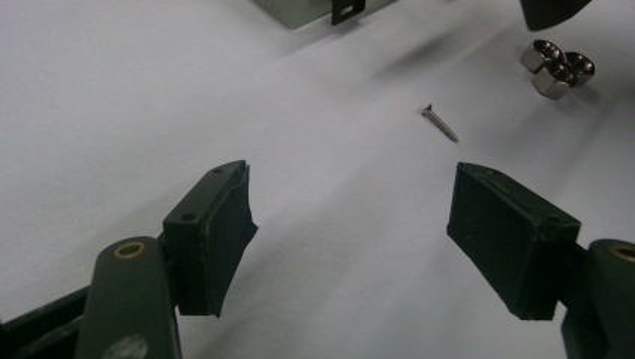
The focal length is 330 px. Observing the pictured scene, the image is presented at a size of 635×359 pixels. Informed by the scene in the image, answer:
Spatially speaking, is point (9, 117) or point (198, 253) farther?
point (9, 117)

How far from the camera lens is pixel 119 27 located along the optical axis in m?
0.17

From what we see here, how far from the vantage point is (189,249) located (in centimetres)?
6.8

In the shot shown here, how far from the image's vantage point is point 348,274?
125mm

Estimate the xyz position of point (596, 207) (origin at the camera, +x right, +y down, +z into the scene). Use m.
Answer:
(0.144, 0.014, 0.166)

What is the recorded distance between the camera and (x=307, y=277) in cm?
12.2

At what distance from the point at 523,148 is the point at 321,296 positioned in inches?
5.49

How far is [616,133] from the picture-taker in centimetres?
19.9

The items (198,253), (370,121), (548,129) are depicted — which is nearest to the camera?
(198,253)

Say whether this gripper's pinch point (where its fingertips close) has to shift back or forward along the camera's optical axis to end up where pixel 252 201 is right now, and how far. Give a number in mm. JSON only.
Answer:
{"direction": "forward", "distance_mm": 20}

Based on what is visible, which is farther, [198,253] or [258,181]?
[258,181]

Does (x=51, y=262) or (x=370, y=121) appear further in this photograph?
(x=370, y=121)

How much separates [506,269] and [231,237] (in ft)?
0.21

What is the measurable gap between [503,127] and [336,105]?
0.319 ft

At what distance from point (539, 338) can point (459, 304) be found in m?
0.03

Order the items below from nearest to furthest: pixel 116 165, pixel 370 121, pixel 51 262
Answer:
pixel 51 262
pixel 116 165
pixel 370 121

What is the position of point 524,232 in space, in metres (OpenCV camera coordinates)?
(0.039, 0.010, 0.061)

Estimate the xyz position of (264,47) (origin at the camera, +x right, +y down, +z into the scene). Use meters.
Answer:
(-0.029, -0.073, 0.178)

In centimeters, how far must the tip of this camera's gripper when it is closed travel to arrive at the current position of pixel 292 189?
3.4

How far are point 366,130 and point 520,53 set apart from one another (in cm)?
14.6

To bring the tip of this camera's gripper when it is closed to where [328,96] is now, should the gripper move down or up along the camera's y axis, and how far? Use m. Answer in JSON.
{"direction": "up", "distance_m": 0.045}

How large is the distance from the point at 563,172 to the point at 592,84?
3.72 inches

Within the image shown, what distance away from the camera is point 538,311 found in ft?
0.20

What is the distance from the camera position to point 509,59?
0.22 m

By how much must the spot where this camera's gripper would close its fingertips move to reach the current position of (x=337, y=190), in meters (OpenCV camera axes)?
(-0.001, 0.003, 0.031)

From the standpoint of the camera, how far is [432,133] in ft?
0.56

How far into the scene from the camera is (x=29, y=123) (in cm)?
13.1
